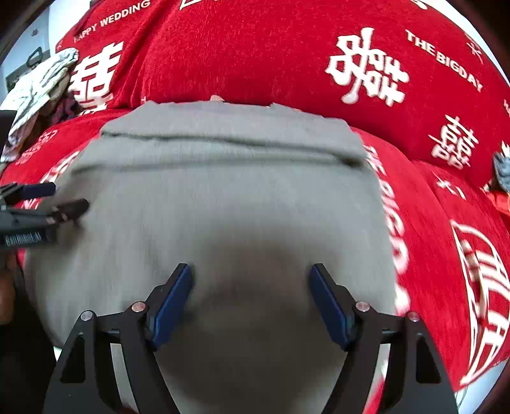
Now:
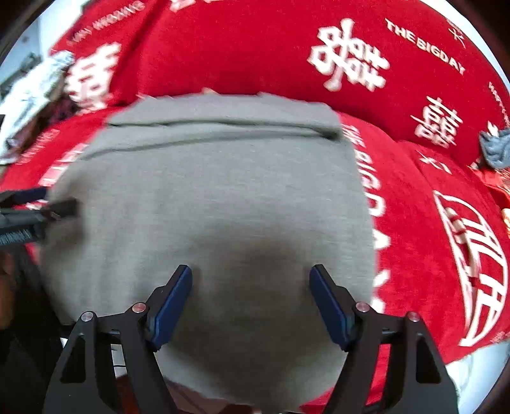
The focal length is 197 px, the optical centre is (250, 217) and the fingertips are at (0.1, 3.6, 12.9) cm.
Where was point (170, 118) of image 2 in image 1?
[170, 131]
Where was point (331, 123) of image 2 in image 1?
[352, 147]
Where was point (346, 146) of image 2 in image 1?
[367, 174]
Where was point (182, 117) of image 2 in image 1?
[184, 131]
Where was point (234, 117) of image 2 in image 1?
[244, 136]
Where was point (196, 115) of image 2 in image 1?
[199, 129]
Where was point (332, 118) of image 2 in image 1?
[353, 141]
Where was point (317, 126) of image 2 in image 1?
[337, 151]
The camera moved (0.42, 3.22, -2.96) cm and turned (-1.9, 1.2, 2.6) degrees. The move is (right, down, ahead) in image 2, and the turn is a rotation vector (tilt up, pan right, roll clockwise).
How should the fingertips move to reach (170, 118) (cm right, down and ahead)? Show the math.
Same point in image 1: (170, 131)
Lens distortion: too large to triangulate
Depth by eye ≈ 23.3 cm
Right of the camera ≈ -11.1 cm
Down from the camera ≈ -13.8 cm
Offset = (right, down, depth) - fingertips = (-11.1, -13.8, 23.3) - (0.1, 3.6, 12.9) = (-11.2, -17.4, 10.4) cm
Would the fingertips close on that exact spot? no
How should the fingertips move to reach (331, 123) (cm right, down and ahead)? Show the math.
Same point in image 1: (352, 147)
Lens distortion: too large to triangulate
Depth by eye ≈ 21.3 cm
Right of the camera ≈ 10.3 cm
Down from the camera ≈ -11.9 cm
Offset = (right, down, depth) - fingertips = (10.3, -11.9, 21.3) - (0.1, 3.6, 12.9) = (10.2, -15.5, 8.4) cm
Would the fingertips close on that exact spot? no
